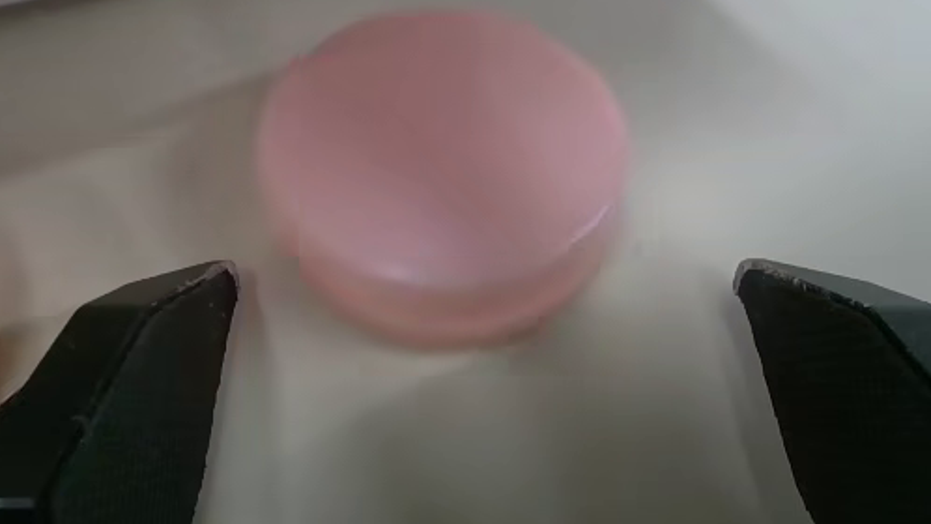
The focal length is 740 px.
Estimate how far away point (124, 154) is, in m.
0.122
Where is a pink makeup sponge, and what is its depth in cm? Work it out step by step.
Position in the image: (442, 169)
Edge pixels: (258, 179), (625, 179)
Apparent size = 625 − 258 = 367 px
Actual size ≈ 4.9 cm
Depth = focal length × actual size ÷ apparent size = 740 × 4.9 ÷ 367 = 9.9 cm
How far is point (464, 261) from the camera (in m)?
0.090
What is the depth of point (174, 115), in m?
0.127
